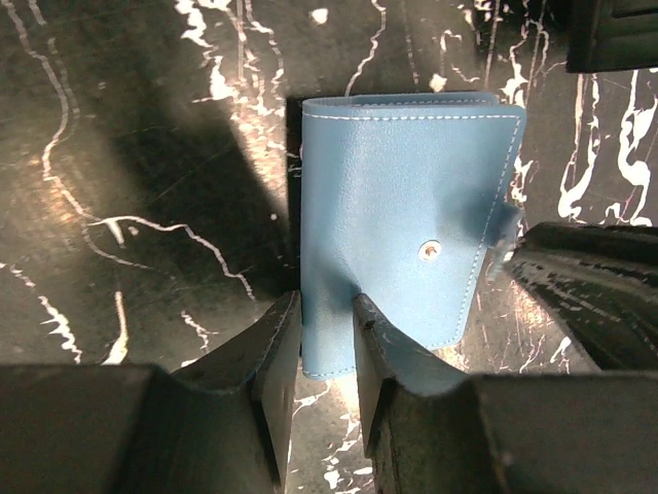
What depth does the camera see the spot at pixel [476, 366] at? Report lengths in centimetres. 21.9 centimetres from the camera.
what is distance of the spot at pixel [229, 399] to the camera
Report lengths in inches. It's 1.9 inches away.
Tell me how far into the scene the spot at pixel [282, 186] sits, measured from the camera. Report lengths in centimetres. That's 13.5 centimetres.
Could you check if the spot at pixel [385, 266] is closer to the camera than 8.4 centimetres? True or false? False.
